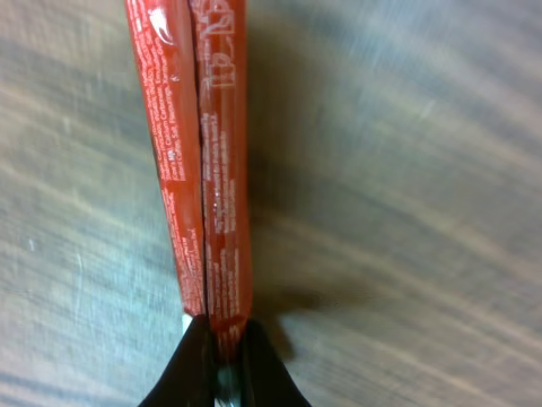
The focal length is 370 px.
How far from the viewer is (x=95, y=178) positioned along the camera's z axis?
0.305 ft

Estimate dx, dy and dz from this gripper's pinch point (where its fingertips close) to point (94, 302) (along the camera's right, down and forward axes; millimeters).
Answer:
(-42, -5, 10)

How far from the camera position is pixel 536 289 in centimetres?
10.1

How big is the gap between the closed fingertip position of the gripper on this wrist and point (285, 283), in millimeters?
20

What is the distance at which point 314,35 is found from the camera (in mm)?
83

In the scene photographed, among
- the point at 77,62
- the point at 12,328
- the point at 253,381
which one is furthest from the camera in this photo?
the point at 12,328

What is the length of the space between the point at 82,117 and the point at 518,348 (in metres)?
0.13

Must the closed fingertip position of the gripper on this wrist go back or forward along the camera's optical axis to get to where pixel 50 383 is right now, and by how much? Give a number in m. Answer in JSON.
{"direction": "forward", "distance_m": 0.019}

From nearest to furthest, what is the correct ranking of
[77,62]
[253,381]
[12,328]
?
[253,381], [77,62], [12,328]

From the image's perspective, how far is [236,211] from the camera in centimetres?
7.7

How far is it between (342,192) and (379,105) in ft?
0.07

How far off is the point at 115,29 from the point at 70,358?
9.8 cm

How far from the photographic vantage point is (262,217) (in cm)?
9.6

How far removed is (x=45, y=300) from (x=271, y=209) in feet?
0.24

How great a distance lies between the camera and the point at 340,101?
8.7 cm

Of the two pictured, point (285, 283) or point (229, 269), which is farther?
point (285, 283)

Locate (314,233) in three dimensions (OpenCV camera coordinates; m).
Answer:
(0.011, 0.008, 0.097)

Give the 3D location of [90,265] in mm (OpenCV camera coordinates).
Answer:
(-52, 18, 101)

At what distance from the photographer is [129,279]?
0.334ft

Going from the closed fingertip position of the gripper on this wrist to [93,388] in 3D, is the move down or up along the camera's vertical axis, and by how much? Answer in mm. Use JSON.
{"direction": "down", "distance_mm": 26}

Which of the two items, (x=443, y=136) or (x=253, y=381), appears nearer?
(x=253, y=381)

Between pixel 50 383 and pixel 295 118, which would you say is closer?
pixel 295 118

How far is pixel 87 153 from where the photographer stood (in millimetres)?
91

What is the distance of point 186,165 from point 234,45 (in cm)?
2.4

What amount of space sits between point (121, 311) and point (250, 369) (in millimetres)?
57

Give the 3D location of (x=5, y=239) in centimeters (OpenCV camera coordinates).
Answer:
(-7.7, 1.0, 9.8)

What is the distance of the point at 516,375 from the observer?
109 millimetres
